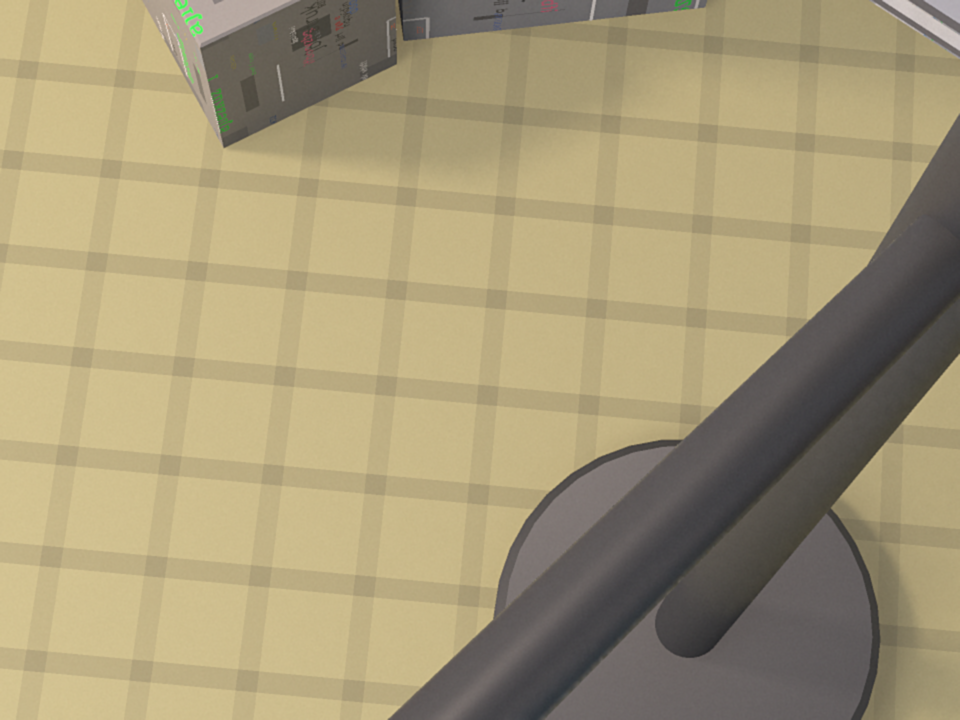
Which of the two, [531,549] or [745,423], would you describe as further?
[531,549]

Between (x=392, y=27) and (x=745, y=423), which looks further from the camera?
(x=392, y=27)

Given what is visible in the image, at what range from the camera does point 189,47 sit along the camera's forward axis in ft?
1.987

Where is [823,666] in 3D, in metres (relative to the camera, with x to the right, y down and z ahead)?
(0.099, 0.088, 0.595)

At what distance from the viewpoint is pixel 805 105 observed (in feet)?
2.172

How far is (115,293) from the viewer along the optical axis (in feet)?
2.092

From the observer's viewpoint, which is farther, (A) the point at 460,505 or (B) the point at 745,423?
(A) the point at 460,505

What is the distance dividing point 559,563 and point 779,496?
189mm

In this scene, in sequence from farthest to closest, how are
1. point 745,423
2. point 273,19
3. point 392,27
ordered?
point 392,27 → point 273,19 → point 745,423

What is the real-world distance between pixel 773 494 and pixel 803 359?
16.3cm

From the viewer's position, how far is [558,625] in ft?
0.726

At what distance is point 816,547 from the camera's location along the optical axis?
605 mm

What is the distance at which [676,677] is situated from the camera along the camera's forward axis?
593 millimetres

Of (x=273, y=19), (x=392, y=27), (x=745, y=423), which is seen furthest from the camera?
(x=392, y=27)

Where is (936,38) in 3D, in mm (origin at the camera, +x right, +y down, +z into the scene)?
(148, -104, 669)

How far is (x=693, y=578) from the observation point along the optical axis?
0.516 metres

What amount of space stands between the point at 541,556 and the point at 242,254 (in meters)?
0.134

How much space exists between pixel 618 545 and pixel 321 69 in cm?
42.6

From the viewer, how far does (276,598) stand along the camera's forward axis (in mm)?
611

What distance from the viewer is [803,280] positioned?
2.115ft

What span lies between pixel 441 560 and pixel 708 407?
9.4cm

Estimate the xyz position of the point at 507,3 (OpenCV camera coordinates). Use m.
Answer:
(0.009, -0.112, 0.648)

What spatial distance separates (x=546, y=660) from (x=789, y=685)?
0.388 meters
